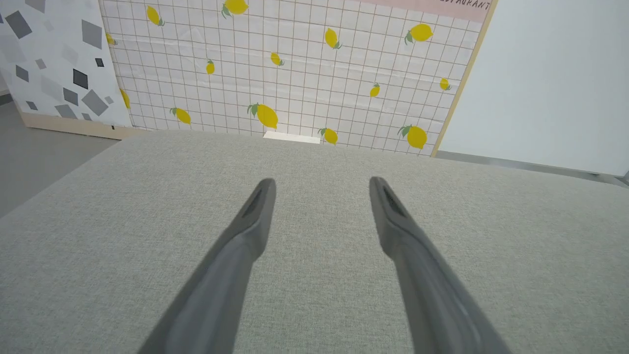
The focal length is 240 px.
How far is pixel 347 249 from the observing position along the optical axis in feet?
0.759

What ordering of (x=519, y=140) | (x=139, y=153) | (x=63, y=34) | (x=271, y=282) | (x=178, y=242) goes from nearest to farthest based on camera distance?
1. (x=271, y=282)
2. (x=178, y=242)
3. (x=139, y=153)
4. (x=63, y=34)
5. (x=519, y=140)

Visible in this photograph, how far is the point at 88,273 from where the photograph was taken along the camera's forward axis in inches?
7.49

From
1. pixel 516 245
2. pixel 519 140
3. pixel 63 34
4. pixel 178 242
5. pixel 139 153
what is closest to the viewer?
pixel 178 242

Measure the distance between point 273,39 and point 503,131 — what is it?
1107 millimetres

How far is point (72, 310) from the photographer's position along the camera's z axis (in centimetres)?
16.5

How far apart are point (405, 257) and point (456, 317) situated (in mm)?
20

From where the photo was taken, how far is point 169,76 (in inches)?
34.52

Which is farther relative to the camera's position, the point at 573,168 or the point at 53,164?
the point at 573,168

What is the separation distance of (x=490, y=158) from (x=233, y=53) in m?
1.265

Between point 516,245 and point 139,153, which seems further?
point 139,153

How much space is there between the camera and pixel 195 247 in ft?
0.721

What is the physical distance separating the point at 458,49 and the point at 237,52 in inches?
29.21

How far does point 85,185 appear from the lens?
28.9 cm

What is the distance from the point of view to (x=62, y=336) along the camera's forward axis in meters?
0.151

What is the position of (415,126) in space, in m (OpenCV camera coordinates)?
(0.393, -0.159, 0.919)

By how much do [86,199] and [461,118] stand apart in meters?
1.275

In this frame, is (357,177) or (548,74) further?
(548,74)

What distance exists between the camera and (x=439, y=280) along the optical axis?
60 mm

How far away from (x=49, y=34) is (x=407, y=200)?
51.33 inches

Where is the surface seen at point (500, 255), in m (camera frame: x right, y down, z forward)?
(0.196, 0.093, 0.244)

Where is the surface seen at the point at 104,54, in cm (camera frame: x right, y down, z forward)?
(-75.9, -41.2, 84.2)

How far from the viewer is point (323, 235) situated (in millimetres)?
243
